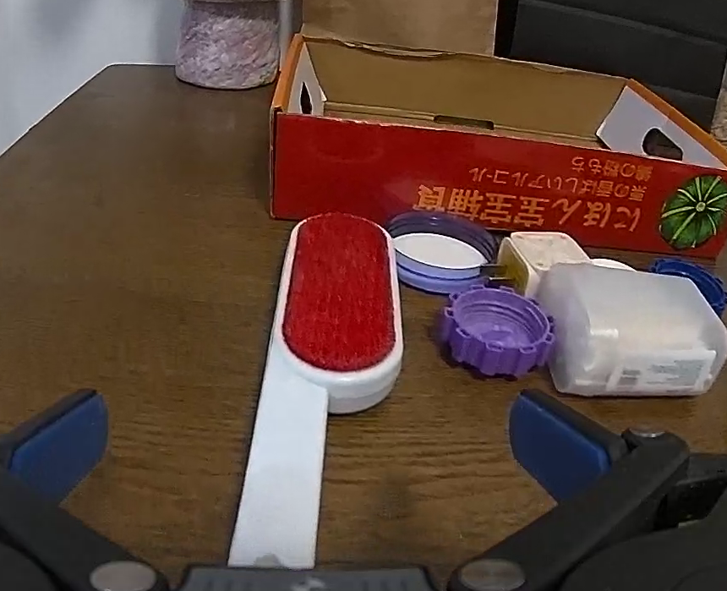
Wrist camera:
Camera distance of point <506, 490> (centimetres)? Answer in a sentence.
The scene depth at point <506, 490> is 23.5 cm.
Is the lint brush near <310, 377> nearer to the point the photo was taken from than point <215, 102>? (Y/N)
Y.
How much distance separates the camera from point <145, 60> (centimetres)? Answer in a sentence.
In this image, the depth of point <145, 60> is roughly 68.8 cm.
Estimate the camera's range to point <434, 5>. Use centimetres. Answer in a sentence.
Measured from the camera, point <434, 5> is 58.8 cm away.
